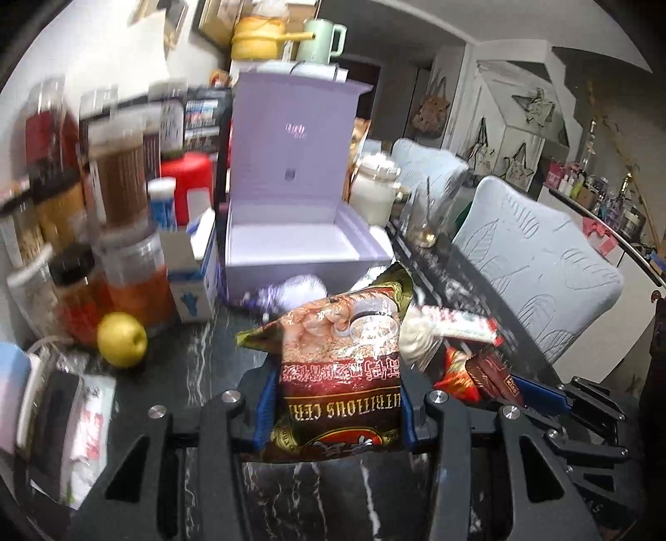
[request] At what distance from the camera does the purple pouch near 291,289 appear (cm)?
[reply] Around 28.6 cm.
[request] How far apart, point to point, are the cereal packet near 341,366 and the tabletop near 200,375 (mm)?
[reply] Around 199 mm.
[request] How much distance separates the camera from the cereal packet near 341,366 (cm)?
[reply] Around 8.2 cm.
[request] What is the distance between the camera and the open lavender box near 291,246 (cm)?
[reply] Around 42.9 cm.
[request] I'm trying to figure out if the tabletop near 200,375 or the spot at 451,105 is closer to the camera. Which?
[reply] The tabletop near 200,375.
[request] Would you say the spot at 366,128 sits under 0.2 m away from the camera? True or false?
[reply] False.
